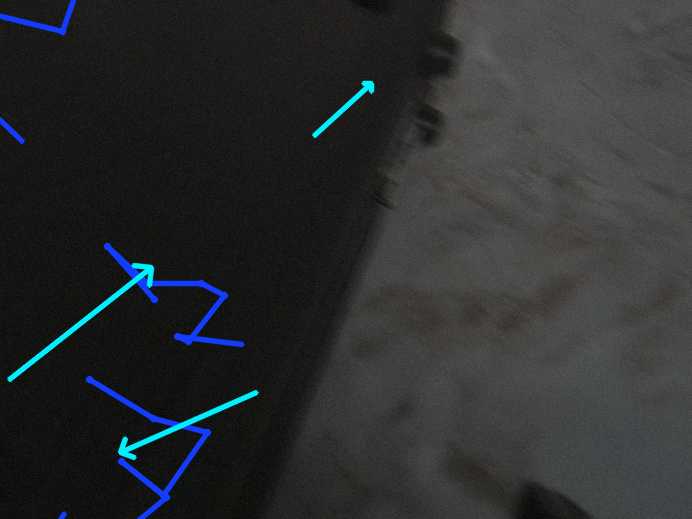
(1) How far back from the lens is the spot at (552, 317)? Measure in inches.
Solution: 8.2
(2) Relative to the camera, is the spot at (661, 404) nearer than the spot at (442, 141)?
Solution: yes
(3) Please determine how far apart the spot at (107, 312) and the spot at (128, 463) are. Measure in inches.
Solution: 1.3
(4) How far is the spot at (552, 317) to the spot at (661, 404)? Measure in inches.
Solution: 1.3
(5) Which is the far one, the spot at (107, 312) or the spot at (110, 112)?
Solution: spot at (110, 112)
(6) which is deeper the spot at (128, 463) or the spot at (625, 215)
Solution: spot at (625, 215)
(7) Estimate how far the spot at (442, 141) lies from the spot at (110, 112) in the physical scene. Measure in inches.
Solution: 5.3
